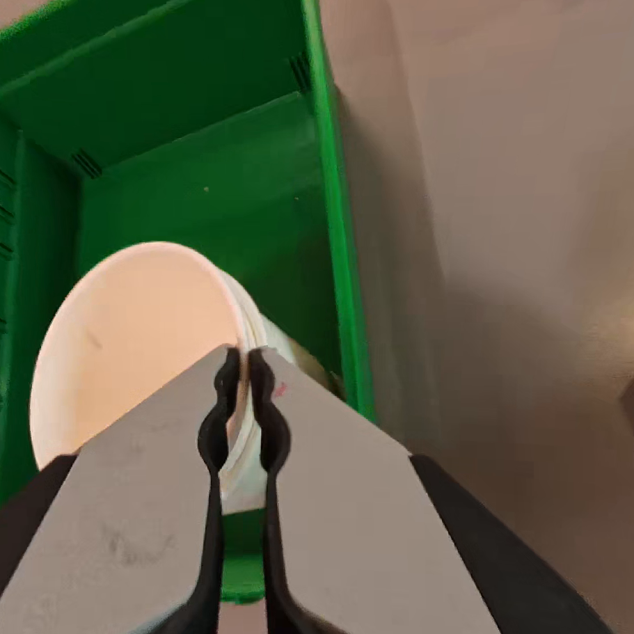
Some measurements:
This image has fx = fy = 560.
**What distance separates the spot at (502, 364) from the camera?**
Measured from the camera, the spot at (502, 364) is 10.4 in away.

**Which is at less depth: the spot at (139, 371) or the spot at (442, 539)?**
In this photo, of the spot at (139, 371) and the spot at (442, 539), the one closer to the camera is the spot at (442, 539).

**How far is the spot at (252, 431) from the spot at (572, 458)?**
In the real scene, the spot at (252, 431) and the spot at (572, 458) are separated by 6.2 in, point to point.

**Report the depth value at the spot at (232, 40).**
By my estimate, the spot at (232, 40) is 12.8 in from the camera.

